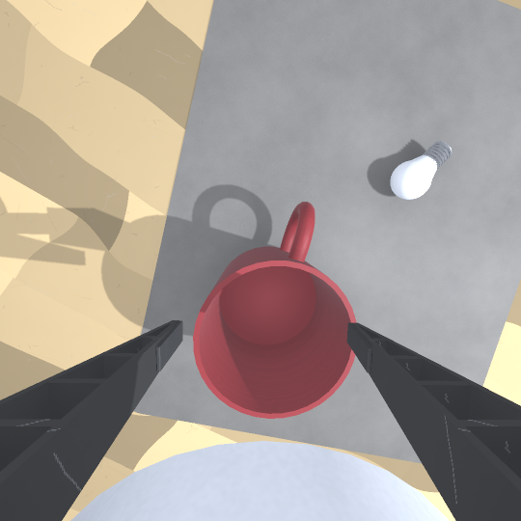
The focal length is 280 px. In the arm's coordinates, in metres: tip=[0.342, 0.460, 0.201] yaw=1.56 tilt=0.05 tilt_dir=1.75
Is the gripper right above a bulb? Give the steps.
Bulb: pixel (419, 172)
Where the gripper would land: (260, 287)
Error right in the picture: about 0.117 m
Error up in the picture: about 0.095 m
Picture right, in the arm's axes = (cos(yaw), sin(yaw)) = (cos(1.56), sin(1.56)) = (0.011, 1.000)
Picture up, in the arm's axes = (-sin(yaw), cos(yaw)) = (-1.000, 0.011)
Move = error right * picture right + error up * picture up = 0.117 * (0.011, 1.000) + 0.095 * (-1.000, 0.011) = (-0.094, 0.118) m
New position = tip + move = (0.342, 0.460) + (-0.094, 0.118) = (0.248, 0.578) m
Length of the move = sqrt((-0.094)^2 + 0.118^2) = 0.151 m
Lined up (within 0.02 m)? 0.151 >= 0.02, so no
